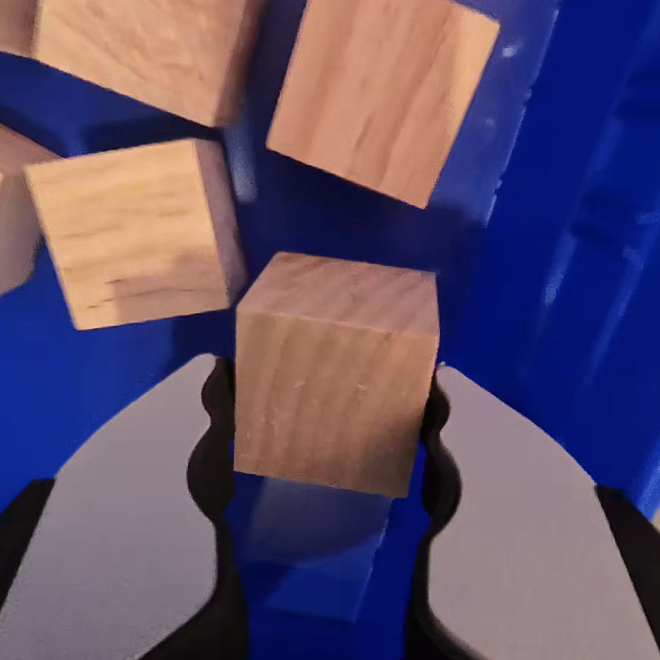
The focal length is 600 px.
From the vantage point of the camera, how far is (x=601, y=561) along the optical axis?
0.075m

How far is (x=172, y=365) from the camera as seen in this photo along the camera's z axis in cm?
19.5

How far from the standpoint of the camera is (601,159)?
129mm

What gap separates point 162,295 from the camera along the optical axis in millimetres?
148

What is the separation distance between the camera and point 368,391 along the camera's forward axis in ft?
0.374

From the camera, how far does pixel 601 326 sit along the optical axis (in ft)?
0.381

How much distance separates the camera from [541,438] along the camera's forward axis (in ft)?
0.328

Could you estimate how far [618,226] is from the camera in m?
0.119
